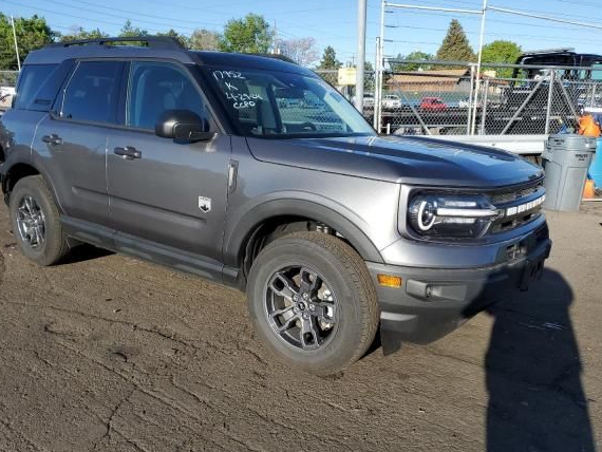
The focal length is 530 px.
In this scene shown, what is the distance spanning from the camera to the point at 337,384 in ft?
9.97

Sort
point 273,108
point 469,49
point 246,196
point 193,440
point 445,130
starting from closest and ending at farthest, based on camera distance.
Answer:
1. point 193,440
2. point 246,196
3. point 273,108
4. point 445,130
5. point 469,49

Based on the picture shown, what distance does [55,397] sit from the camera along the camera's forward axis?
280 cm

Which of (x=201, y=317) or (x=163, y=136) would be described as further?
(x=201, y=317)

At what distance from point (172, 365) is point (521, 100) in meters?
10.6

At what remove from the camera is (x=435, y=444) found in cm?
254

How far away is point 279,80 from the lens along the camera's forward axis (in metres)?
4.05

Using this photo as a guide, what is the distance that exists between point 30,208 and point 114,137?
5.08ft

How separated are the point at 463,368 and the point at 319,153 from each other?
1.57 m

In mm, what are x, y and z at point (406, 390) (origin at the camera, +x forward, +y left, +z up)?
(3013, -592, -925)

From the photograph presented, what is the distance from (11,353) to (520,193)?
324 centimetres

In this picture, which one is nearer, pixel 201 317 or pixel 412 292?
pixel 412 292

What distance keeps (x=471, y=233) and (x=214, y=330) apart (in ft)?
6.17

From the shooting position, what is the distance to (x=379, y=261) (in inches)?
108

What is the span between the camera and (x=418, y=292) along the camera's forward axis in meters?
2.67

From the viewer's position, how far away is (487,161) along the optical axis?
10.5ft

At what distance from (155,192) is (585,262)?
4399mm

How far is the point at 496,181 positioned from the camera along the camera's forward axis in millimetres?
2910

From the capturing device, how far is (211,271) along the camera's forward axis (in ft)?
11.4

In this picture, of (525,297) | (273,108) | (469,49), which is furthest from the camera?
(469,49)

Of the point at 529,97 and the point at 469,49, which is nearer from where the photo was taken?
the point at 529,97

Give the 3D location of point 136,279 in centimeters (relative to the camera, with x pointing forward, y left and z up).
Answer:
(467, 145, -47)

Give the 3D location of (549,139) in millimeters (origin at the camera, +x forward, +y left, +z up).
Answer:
(8031, -3731, 1292)
